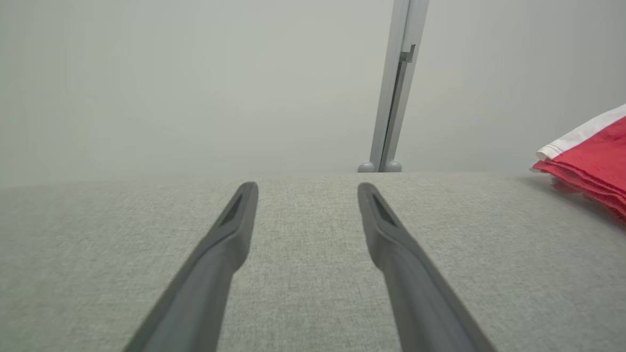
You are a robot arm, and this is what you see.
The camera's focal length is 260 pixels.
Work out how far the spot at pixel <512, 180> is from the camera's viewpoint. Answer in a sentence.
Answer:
That's 322 mm.
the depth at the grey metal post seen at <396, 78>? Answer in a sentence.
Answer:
It's about 547 mm away.
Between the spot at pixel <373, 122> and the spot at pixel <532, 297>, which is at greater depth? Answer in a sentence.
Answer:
The spot at pixel <373, 122> sits farther back.
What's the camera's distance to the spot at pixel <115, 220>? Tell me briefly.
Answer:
Looks like 228 mm.
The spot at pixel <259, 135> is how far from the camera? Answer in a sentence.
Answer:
It's about 569 mm away.
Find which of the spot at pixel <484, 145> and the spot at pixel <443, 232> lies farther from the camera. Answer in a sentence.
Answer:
The spot at pixel <484, 145> is the farther one.
